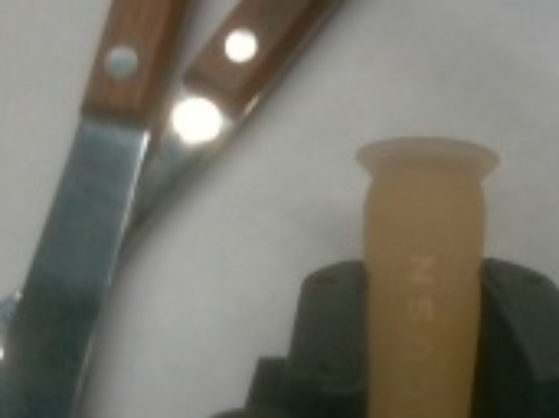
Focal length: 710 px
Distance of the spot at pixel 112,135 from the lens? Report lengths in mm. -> 132 mm
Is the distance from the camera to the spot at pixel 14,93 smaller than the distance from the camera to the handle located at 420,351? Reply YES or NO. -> NO
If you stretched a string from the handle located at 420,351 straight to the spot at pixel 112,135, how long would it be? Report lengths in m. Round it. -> 0.07 m
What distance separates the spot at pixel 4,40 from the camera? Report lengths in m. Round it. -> 0.15 m
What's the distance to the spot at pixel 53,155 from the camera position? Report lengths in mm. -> 141 mm
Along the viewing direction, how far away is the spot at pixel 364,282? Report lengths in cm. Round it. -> 9 cm
